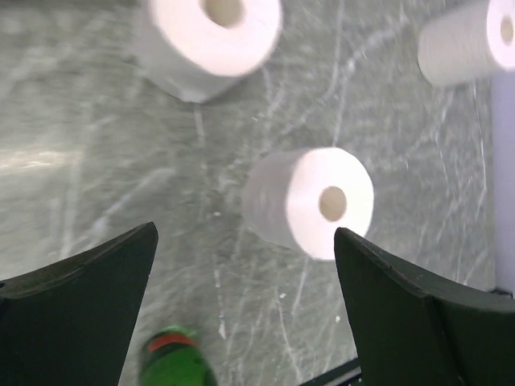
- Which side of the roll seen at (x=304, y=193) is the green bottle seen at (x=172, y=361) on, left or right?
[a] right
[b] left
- b
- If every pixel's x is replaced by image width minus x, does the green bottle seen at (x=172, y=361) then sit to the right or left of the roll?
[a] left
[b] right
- b
